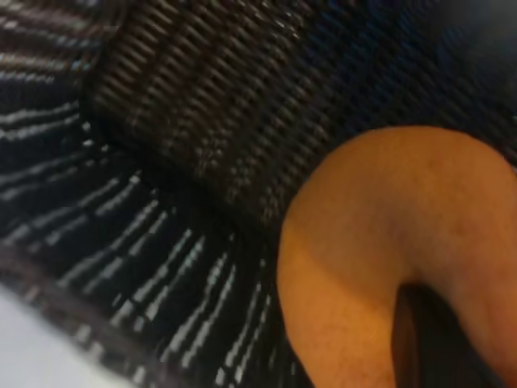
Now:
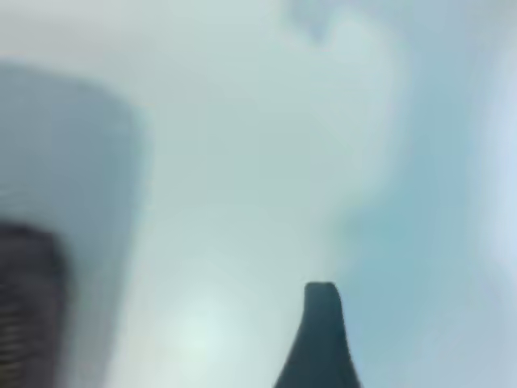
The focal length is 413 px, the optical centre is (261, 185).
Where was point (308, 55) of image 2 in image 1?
out of view
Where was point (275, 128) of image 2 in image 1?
out of view
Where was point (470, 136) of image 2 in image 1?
out of view
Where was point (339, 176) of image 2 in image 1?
out of view
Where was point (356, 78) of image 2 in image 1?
out of view
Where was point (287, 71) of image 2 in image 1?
out of view
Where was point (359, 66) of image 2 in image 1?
out of view
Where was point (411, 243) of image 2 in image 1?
out of view
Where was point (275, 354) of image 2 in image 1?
out of view
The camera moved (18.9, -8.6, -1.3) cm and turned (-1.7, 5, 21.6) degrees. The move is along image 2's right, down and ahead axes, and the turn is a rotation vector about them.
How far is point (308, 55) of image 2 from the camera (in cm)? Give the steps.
Same point in image 1: out of view, so can't triangulate
Estimated depth ≈ 28.6 cm
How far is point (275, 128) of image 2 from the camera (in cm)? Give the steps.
Same point in image 1: out of view, so can't triangulate
Estimated depth ≈ 28.9 cm
